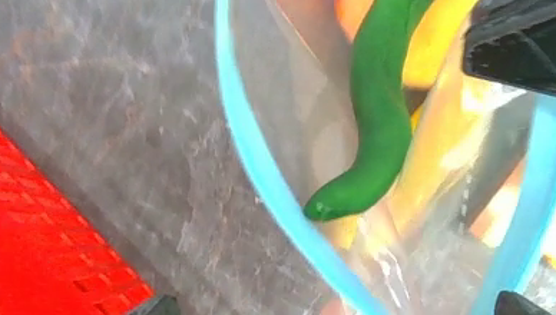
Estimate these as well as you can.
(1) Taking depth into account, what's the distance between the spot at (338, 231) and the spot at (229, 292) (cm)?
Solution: 24.5
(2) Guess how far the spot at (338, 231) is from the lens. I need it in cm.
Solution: 16.1
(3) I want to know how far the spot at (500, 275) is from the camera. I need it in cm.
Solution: 15.8
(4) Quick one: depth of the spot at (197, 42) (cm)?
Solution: 40.4
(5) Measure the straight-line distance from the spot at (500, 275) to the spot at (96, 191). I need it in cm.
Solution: 30.3
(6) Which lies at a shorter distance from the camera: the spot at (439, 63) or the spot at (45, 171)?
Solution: spot at (439, 63)
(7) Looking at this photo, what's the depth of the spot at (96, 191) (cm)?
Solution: 40.6
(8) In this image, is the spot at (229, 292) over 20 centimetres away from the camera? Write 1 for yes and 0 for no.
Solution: 1
